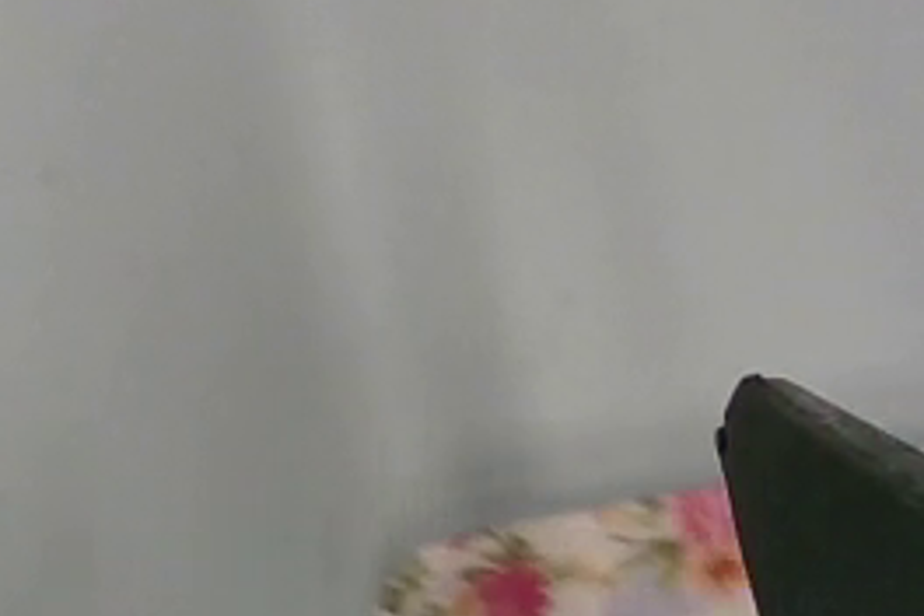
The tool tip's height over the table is 0.181 meters.
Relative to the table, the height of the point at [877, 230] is 0.000 meters.
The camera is 0.327 meters above the table.
